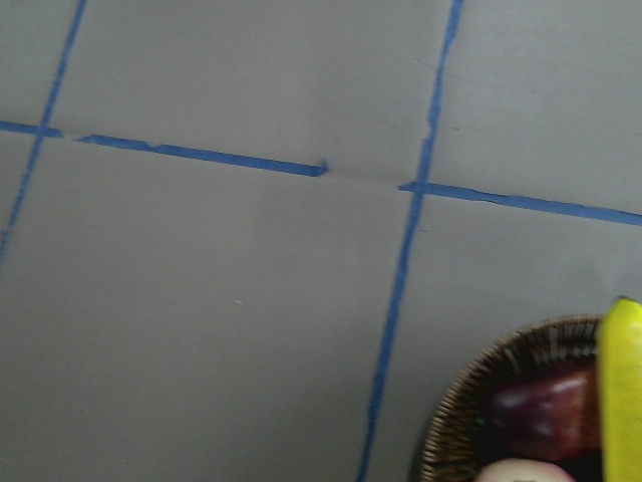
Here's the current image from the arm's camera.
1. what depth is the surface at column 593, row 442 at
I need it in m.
0.297
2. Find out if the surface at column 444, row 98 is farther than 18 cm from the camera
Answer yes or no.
Yes.
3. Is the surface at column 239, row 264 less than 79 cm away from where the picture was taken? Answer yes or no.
Yes.
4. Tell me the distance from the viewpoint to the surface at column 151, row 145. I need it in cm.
46.3
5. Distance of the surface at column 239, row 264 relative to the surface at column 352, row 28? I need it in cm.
25.1
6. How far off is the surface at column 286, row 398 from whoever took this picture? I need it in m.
0.398
